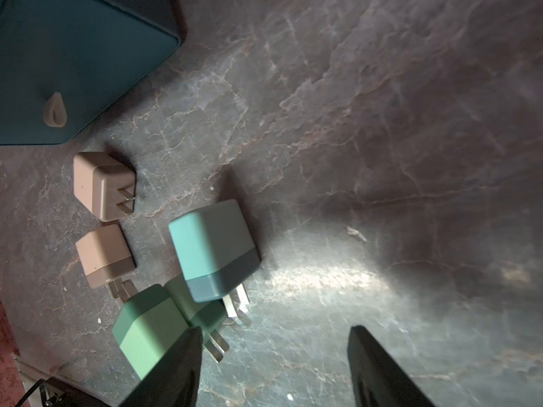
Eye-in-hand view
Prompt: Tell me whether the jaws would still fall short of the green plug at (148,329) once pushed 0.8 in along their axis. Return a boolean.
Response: True

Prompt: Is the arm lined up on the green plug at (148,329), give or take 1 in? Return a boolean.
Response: False

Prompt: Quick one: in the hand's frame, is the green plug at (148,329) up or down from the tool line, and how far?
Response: Down by 1.5 in

